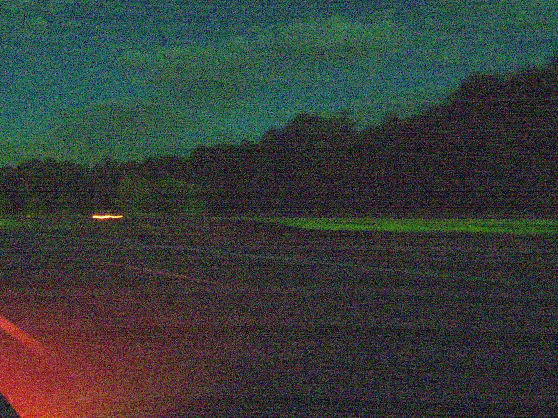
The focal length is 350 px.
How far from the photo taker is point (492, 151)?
145 ft

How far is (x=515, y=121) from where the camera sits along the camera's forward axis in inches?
1687

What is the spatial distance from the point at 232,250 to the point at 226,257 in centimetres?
201

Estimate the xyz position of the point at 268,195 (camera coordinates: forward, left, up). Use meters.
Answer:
(68.73, 2.22, 2.55)

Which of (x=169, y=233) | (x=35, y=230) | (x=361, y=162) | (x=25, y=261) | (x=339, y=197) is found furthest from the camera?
(x=361, y=162)

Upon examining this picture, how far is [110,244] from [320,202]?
49.3 meters

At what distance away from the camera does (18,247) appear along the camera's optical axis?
48.4 ft

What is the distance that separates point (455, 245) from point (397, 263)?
145 centimetres

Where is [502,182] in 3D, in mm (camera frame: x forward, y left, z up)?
(54323, -33257, 3876)

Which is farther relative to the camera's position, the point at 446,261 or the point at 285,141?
the point at 285,141

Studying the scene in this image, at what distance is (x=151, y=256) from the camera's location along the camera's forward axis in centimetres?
1129

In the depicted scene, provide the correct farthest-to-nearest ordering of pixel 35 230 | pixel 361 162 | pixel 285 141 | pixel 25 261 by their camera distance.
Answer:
pixel 285 141
pixel 361 162
pixel 35 230
pixel 25 261

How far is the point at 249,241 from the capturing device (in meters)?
13.1

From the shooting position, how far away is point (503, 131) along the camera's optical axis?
1768 inches

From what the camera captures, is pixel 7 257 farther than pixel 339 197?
No

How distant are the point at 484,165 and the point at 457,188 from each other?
5.54 metres

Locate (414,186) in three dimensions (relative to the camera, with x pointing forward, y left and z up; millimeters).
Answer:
(54048, -20306, 3303)

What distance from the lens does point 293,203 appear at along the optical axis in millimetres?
75473

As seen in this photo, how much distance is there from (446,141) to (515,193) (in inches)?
479

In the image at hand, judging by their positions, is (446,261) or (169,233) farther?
(169,233)

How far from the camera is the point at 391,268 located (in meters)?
8.64

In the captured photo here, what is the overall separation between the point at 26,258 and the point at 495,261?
13.8 m

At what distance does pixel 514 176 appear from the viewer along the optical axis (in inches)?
1837
